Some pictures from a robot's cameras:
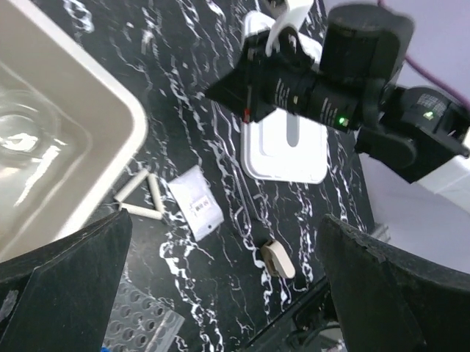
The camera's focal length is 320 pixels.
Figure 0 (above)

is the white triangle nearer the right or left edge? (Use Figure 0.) Left.
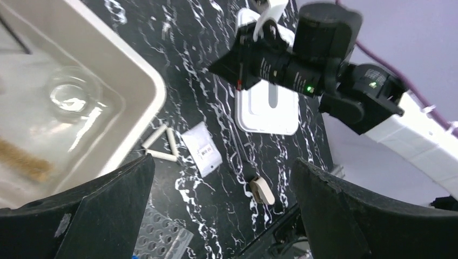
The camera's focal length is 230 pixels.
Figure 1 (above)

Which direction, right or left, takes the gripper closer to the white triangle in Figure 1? Left.
